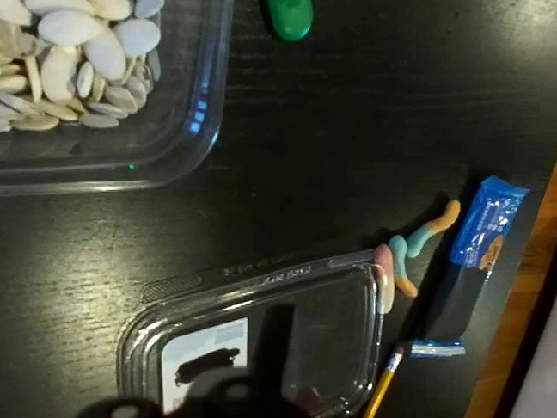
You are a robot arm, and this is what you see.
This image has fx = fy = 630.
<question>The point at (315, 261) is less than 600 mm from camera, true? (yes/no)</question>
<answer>yes</answer>
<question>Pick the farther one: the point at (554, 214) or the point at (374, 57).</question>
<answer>The point at (554, 214) sits farther back.</answer>
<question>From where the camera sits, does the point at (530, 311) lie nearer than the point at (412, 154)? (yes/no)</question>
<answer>no</answer>
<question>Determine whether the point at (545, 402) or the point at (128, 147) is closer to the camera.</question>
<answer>That would be the point at (128, 147).</answer>
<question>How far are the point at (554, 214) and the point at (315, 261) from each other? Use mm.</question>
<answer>About 1764 mm, straight-line.</answer>
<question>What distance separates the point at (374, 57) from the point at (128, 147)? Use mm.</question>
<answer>Somewhere around 157 mm.</answer>
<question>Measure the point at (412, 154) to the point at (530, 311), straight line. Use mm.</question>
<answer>Around 1884 mm, point to point.</answer>
